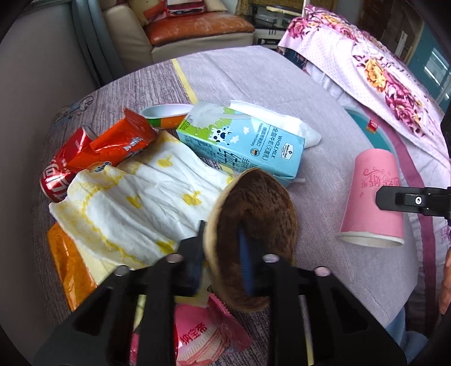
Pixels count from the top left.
Operator: Compute the depth of the white tissue at 282,121 in camera coordinates.
1. 121 mm 2. 192 mm
Robot: 2
Operator: Does the blue milk carton at 248,146 stretch wider than 90 mm?
1. Yes 2. No
Robot: 2
Operator: In terms of depth, which comes first from the camera: the white-yellow paper at 135,203 or the blue milk carton at 248,146?
1. the white-yellow paper 2. the blue milk carton
Robot: 1
Operator: Checking: how far is the orange wrapper at 118,144 from my camera right now?
1. 220 mm 2. 136 mm 3. 357 mm
Robot: 2
